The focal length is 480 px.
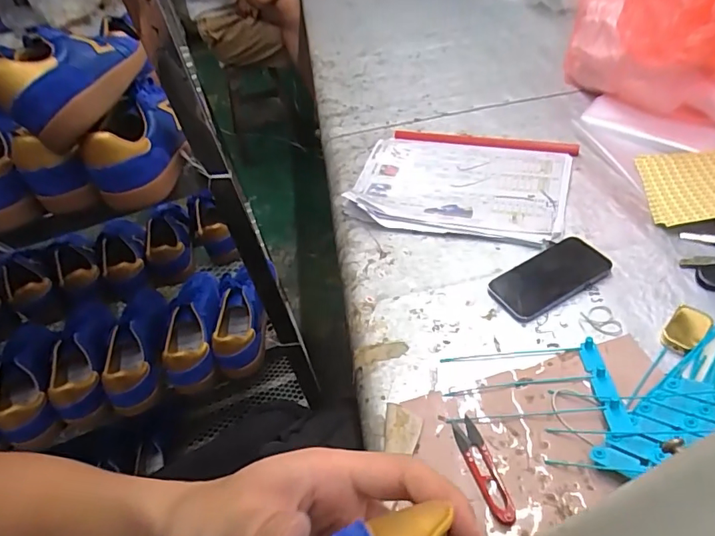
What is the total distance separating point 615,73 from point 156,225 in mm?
927

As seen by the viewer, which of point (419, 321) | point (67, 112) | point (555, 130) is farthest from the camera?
point (555, 130)

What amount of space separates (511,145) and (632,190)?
0.667ft

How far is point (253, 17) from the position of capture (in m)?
1.850

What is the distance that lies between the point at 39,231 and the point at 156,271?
40.0 centimetres

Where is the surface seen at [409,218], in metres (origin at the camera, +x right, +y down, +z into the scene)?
(0.077, -0.072, 0.702)

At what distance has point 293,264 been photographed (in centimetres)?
170.9

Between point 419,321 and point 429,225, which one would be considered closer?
point 419,321

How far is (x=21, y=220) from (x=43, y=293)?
455mm

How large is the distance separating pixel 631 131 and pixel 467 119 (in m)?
0.279

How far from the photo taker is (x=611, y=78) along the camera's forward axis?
82.9 centimetres

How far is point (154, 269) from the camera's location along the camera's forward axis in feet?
3.210

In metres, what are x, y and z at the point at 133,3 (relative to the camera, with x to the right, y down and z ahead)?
(-0.210, -0.250, 0.470)

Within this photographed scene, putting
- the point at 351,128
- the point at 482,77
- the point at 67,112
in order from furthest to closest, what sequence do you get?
1. the point at 482,77
2. the point at 351,128
3. the point at 67,112

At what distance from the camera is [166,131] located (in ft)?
1.896

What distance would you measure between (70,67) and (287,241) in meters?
1.467

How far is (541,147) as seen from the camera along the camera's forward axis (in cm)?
77.8

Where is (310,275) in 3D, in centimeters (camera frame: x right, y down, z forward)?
(-16.0, 2.7, 169.1)

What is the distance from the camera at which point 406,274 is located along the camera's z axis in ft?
2.063

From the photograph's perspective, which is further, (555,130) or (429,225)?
(555,130)

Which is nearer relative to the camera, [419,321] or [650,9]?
[419,321]

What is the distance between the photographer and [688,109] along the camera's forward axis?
0.770m

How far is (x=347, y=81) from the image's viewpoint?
3.549ft
